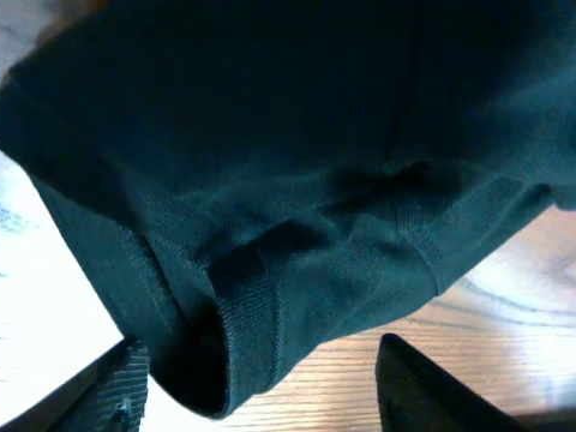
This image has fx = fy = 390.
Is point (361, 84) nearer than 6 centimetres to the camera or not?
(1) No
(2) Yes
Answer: (1) No
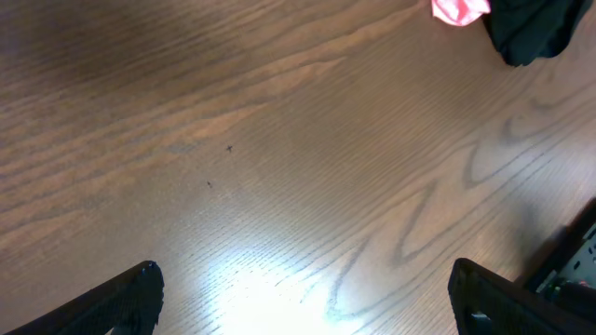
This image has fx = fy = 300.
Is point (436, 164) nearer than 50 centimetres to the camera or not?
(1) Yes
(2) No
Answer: (1) Yes
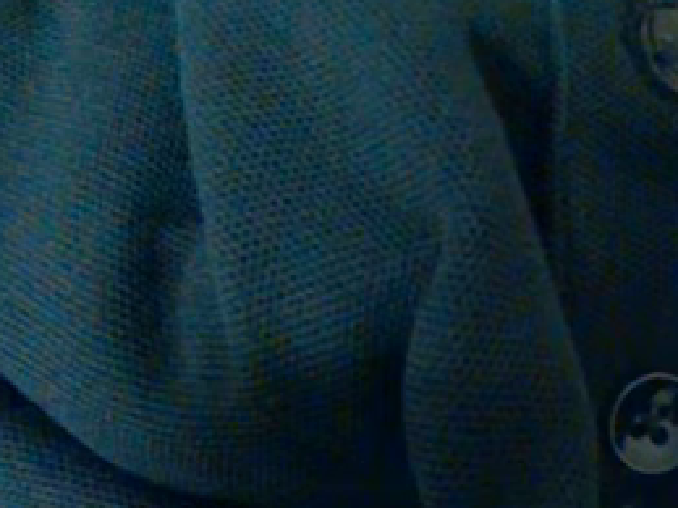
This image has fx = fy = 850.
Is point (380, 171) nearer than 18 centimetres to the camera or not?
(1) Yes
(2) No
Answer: (1) Yes
